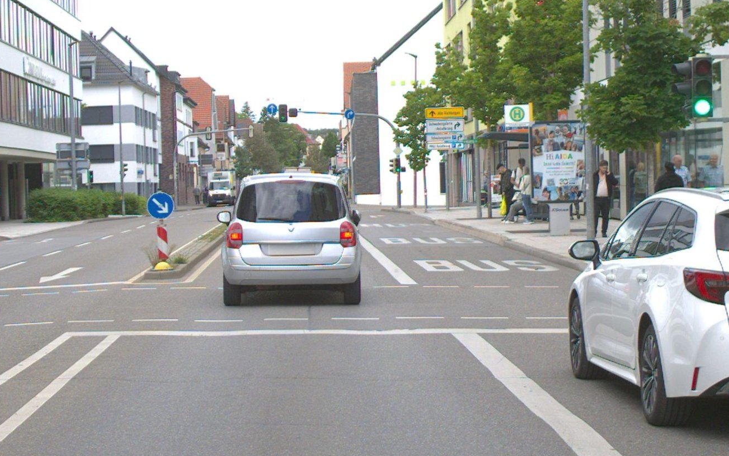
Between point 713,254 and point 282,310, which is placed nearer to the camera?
point 713,254

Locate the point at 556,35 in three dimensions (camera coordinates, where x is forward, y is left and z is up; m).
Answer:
(45.37, -4.56, 4.54)

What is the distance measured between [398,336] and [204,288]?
8275 millimetres

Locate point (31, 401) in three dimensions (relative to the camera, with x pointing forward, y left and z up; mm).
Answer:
(13010, 2274, -1176)

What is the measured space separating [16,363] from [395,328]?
486cm

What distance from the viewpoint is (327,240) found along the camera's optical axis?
71.5 feet

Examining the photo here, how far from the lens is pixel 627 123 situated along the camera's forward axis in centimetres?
3239

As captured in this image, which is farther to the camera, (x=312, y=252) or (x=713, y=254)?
(x=312, y=252)

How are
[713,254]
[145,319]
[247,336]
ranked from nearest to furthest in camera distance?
[713,254], [247,336], [145,319]

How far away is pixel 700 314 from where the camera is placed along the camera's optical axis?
36.1ft

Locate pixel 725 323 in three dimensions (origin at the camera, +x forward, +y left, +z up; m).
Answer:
(10.74, -2.02, -0.53)

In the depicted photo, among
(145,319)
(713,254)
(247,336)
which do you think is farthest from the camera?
(145,319)

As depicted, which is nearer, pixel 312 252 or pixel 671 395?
pixel 671 395

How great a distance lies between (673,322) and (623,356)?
1.57m

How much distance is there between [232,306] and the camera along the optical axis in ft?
75.1

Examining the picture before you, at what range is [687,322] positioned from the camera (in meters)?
11.1

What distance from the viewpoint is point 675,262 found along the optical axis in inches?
452

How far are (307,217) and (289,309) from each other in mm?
1185

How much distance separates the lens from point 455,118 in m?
79.2

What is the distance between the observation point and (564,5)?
45529mm

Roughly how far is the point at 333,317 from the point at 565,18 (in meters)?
25.5

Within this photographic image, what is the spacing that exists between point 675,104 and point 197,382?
19.3 meters

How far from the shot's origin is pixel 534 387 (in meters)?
14.0
